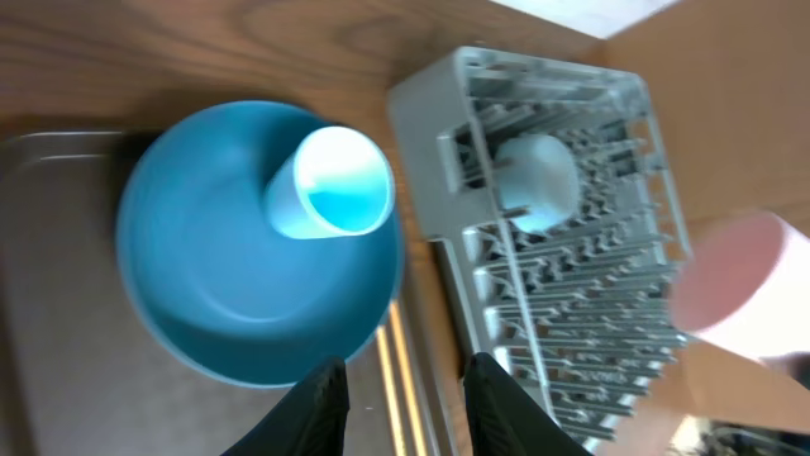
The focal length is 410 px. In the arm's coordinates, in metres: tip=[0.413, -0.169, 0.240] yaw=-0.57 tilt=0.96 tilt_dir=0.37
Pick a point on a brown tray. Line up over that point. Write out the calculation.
Brown tray: pixel (103, 398)
Where the gripper would land: (189, 351)
Gap right in the picture ≈ -0.034 m
Gap up in the picture ≈ -0.029 m
Picture right, in the arm's axes = (cos(yaw), sin(yaw)) = (cos(-0.57), sin(-0.57)) = (0.842, -0.540)
Picture up, in the arm's axes = (-sin(yaw), cos(yaw)) = (0.540, 0.842)
Move = gap right × picture right + gap up × picture up = -0.034 × (0.842, -0.540) + (-0.029) × (0.540, 0.842) = (-0.044, -0.006) m
New position = tip + move = (0.413, -0.169) + (-0.044, -0.006) = (0.369, -0.175) m
Length of the move = √((-0.044)² + (-0.006)²) = 0.044 m
Lined up before the move (within 0.02 m)? 0.044 ≥ 0.02, so no
